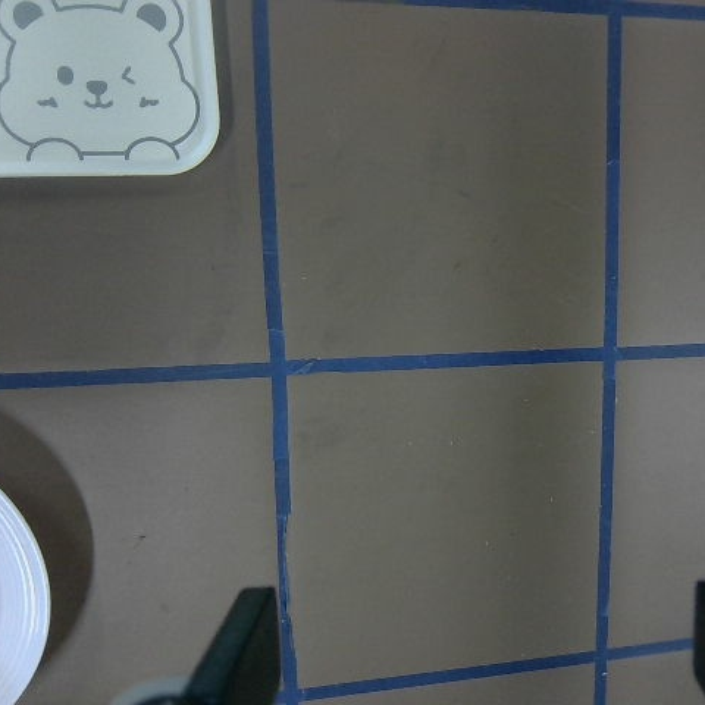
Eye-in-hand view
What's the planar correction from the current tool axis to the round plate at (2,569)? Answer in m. Move 0.276 metres left and 0.104 metres down.
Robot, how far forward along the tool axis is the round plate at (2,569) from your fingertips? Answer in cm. 24.7 centimetres in the pointing direction.
